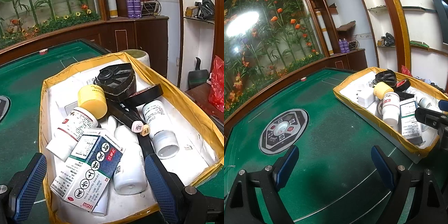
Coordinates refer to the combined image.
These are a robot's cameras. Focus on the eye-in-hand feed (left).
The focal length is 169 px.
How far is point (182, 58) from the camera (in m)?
1.173
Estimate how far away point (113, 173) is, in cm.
16.2
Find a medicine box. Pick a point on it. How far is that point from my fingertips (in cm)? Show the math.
Where the fingertips would meet: at (96, 162), depth ~ 12.9 cm
Medicine box: at (89, 168), depth ~ 14.4 cm
Forward = object depth - fingertip depth = 14.4 - 12.9 = 1.5 cm
Right of the fingertips ~ -0.6 cm
Down from the fingertips ~ 1.0 cm
Distance = sqrt(forward**2 + right**2 + down**2) = sqrt(1.5**2 + (-0.6)**2 + 1.0**2) = 1.9 cm
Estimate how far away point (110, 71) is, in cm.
23.9
